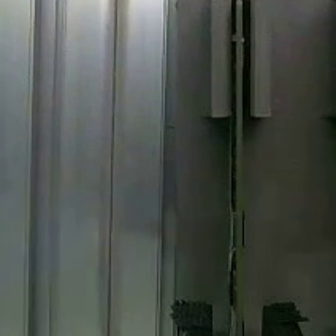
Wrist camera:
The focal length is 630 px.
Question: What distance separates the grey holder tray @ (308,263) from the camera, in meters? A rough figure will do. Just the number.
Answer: 0.18

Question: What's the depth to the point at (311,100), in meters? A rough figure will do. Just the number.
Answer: 0.18

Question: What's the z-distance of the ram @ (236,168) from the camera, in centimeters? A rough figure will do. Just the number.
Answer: 16

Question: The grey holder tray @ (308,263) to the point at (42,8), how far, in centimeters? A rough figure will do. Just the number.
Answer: 11

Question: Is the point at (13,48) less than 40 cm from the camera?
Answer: yes

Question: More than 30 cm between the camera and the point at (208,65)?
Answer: no

